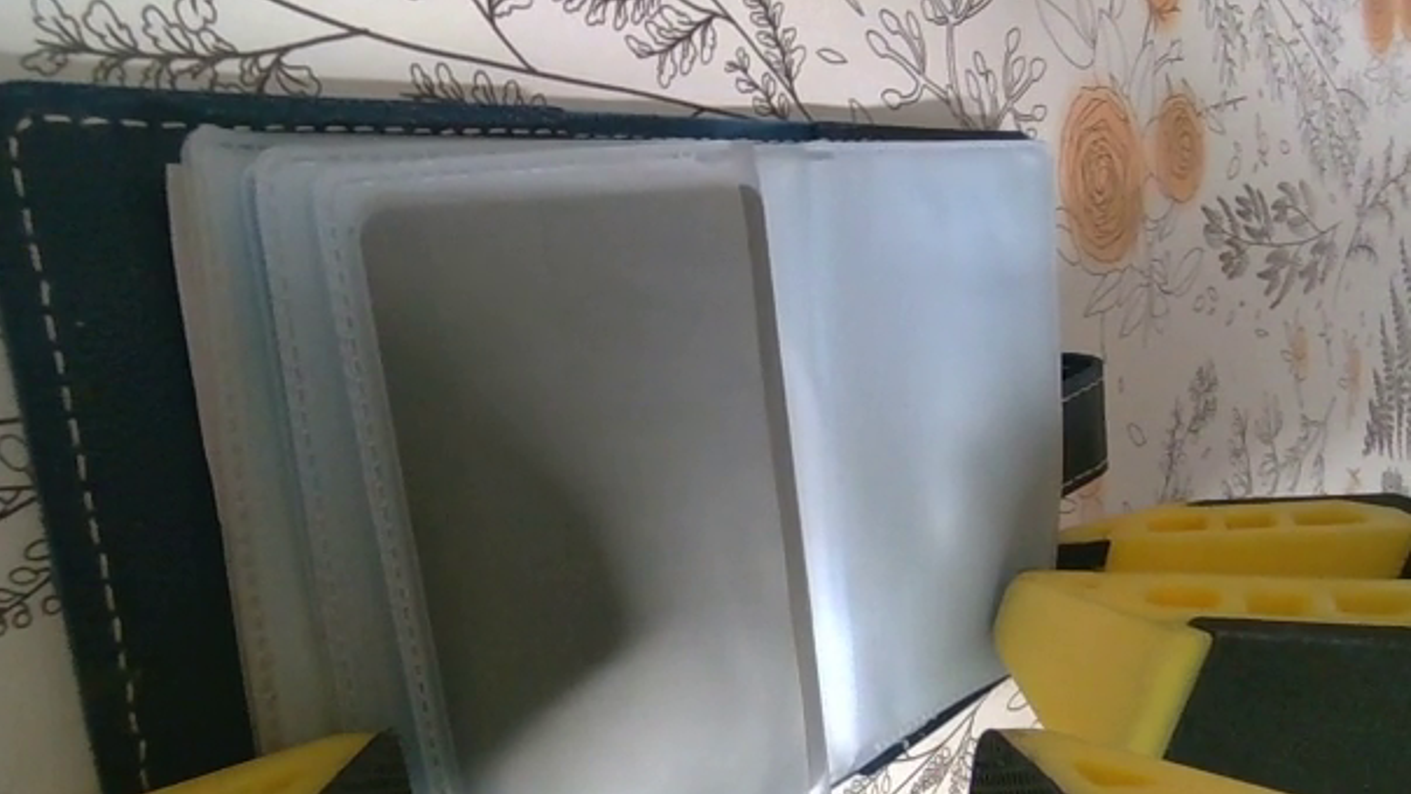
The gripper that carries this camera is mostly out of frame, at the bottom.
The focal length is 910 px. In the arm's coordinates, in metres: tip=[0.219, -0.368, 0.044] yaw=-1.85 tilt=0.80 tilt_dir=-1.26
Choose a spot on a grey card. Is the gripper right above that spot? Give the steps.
Grey card: at (582, 582)
Spot straight below the gripper: (602, 734)
Gap right in the picture ≈ -0.002 m
Gap up in the picture ≈ 0.018 m
Picture right, in the arm's axes = (cos(yaw), sin(yaw)) = (cos(-1.85), sin(-1.85)) = (-0.276, -0.961)
Picture up, in the arm's axes = (-sin(yaw), cos(yaw)) = (0.961, -0.276)
Move = gap right * picture right + gap up * picture up = -0.002 * (-0.276, -0.961) + 0.018 * (0.961, -0.276) = (0.018, -0.003) m
New position = tip + move = (0.219, -0.368) + (0.018, -0.003) = (0.237, -0.371) m
Length of the move = sqrt(0.018^2 + (-0.003)^2) = 0.018 m
Lined up (within 0.02 m)? 0.018 < 0.02, so yes
